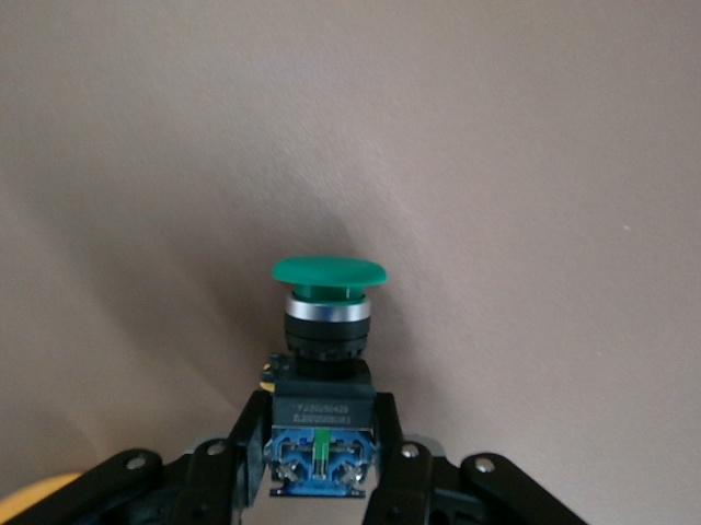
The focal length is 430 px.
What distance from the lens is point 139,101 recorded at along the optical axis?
0.15 metres

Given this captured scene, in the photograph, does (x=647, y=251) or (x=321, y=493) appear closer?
(x=321, y=493)

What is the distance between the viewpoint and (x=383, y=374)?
0.17 m

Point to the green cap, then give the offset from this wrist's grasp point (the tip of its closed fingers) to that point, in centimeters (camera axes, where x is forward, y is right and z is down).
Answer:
(329, 273), offset (-2.9, 0.3, -5.7)

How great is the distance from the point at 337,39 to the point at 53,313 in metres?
0.14

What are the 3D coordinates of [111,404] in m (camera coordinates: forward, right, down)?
(0.158, -0.091, 0.053)

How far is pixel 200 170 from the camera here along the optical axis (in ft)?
0.51

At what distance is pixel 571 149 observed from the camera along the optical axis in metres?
0.17

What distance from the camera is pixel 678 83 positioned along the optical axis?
0.546 feet

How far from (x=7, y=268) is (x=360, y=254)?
128 mm

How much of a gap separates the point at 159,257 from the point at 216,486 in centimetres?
8.8

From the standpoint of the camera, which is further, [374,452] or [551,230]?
[551,230]

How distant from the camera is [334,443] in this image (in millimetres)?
141

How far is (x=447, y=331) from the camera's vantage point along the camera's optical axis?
167 mm

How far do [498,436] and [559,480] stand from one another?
3.4 cm

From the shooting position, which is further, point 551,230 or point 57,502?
point 551,230

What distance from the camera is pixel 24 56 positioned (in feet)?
0.48

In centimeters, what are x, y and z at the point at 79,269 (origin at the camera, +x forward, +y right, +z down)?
(15.3, -10.0, 0.2)
